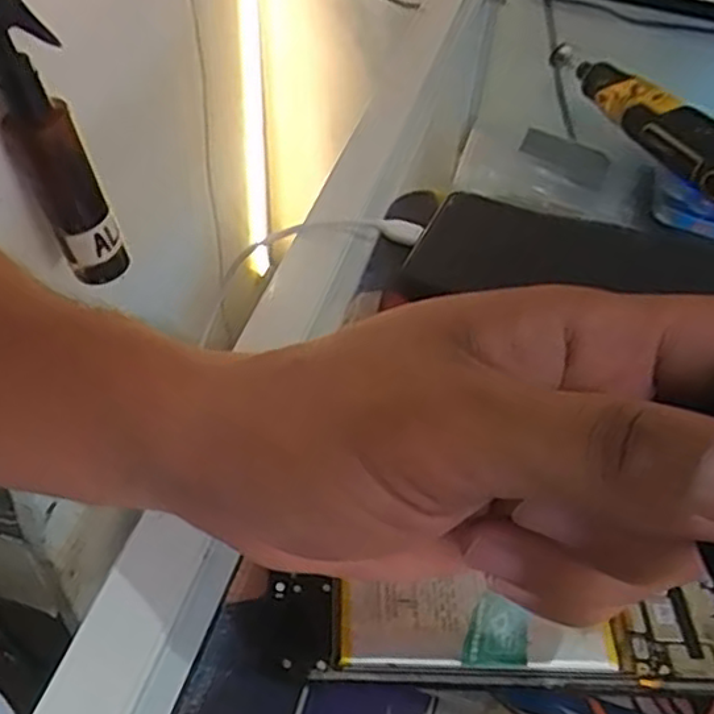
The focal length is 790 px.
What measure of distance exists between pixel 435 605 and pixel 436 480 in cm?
11.0

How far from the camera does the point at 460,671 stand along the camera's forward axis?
22.8 cm

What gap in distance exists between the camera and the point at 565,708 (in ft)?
0.752

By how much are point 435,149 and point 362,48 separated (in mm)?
120

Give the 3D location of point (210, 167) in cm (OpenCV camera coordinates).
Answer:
(-13.0, -16.5, 70.4)

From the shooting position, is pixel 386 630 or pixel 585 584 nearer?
pixel 585 584

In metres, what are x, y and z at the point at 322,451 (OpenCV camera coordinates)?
(-0.007, 0.019, 0.155)

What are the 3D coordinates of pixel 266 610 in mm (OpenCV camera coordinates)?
(-29, 81, 242)

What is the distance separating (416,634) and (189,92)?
52.7 cm

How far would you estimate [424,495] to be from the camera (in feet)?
0.485

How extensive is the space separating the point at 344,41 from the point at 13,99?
40.5 cm

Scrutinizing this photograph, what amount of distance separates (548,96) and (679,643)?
0.575 m

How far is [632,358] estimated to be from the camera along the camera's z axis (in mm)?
165

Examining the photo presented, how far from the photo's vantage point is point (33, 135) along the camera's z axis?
1.409 feet

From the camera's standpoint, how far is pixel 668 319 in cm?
16.4

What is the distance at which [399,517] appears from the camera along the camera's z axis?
0.152 meters

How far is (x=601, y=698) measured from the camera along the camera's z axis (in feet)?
0.757

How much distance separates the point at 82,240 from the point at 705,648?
39.0 cm

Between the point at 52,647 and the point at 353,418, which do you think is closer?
the point at 353,418

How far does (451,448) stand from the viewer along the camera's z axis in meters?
0.144

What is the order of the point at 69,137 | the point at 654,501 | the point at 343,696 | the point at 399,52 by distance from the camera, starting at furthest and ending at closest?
the point at 399,52 > the point at 69,137 > the point at 343,696 > the point at 654,501

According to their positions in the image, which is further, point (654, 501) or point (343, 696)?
point (343, 696)

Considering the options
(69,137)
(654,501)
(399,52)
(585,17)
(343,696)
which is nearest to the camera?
(654,501)
